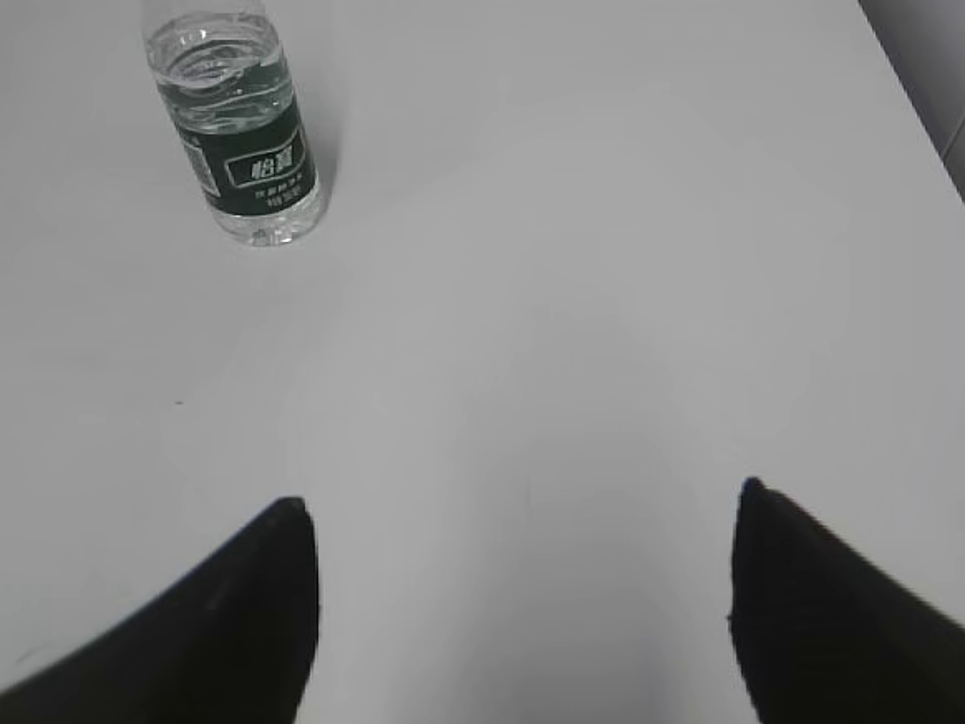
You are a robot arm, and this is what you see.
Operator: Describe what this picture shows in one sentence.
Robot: A clear plastic water bottle with a dark green label stands on a plain pale surface, with two dark gripper fingers at the bottom of the view.
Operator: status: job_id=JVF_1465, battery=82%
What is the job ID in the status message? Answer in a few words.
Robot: JVF_1465
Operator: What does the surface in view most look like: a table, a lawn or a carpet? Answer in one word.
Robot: Table
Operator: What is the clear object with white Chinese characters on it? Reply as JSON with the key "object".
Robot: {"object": "bottle"}
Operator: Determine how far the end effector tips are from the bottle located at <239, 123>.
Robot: 322 mm
